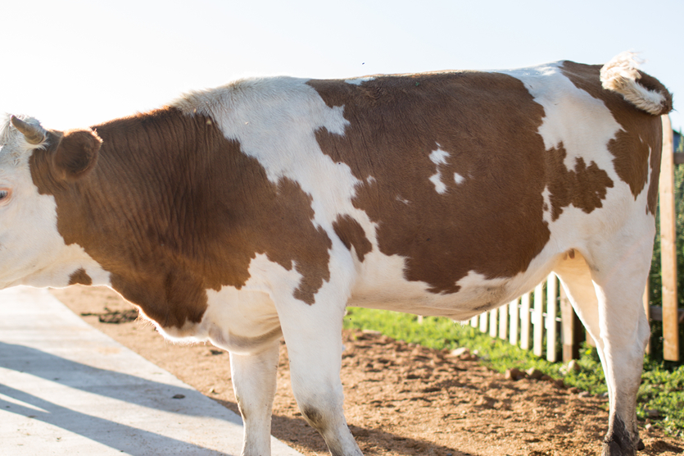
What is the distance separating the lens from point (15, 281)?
2.87 metres

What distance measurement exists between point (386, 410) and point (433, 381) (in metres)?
0.94

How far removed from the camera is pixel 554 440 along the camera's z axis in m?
4.27

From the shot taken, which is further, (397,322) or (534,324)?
(397,322)

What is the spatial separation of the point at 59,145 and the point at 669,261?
5090mm

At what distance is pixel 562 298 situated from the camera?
662 cm

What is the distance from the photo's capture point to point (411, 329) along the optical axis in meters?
7.97

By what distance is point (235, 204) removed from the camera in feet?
9.26

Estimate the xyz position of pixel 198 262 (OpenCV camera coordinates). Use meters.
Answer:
(-0.64, 0.15, 2.93)

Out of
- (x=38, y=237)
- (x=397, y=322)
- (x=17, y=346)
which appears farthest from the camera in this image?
(x=397, y=322)

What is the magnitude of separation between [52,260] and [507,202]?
208cm

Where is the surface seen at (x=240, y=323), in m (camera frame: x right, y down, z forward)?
(-0.45, 0.43, 2.95)

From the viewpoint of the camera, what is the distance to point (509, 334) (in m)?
7.54

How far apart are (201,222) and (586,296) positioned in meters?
2.38

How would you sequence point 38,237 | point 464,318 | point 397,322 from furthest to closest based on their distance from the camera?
1. point 397,322
2. point 464,318
3. point 38,237

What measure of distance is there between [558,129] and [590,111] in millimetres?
247

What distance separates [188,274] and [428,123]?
129cm

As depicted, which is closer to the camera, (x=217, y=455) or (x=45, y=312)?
(x=217, y=455)

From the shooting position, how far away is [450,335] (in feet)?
25.2

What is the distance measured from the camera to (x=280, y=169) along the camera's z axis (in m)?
2.84

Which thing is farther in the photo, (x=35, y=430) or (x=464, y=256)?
(x=35, y=430)

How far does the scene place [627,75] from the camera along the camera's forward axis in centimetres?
343

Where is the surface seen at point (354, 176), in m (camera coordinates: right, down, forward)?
(0.05, -0.22, 2.93)
